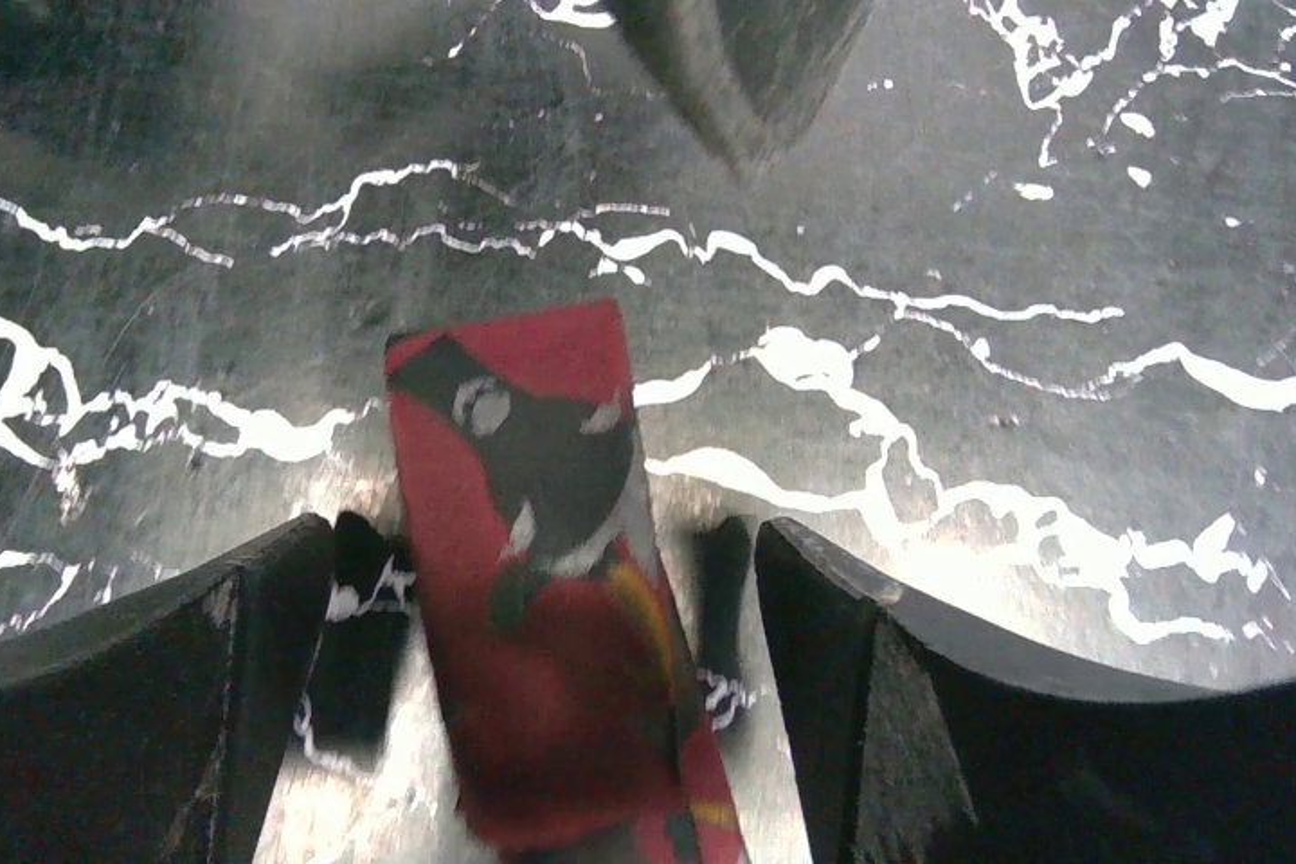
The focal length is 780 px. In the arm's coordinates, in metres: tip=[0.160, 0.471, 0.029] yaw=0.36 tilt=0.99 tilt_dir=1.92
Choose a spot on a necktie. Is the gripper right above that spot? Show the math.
Necktie: at (593, 782)
Where the gripper would land: (539, 532)
Gap right in the image ≈ 0.008 m
Gap up in the image ≈ -0.035 m
Image right, in the arm's axes = (cos(yaw), sin(yaw)) = (cos(0.36), sin(0.36)) = (0.936, 0.352)
Image up, in the arm's axes = (-sin(yaw), cos(yaw)) = (-0.352, 0.936)
Move = gap right × image right + gap up × image up = 0.008 × (0.936, 0.352) + (-0.035) × (-0.352, 0.936) = (0.020, -0.030) m
Goal = tip + move = (0.160, 0.471) + (0.020, -0.030) = (0.180, 0.441) m
Distance to move = √(0.020² + (-0.030)²) = 0.036 m
Lined up (within 0.02 m)? 0.036 ≥ 0.02, so no
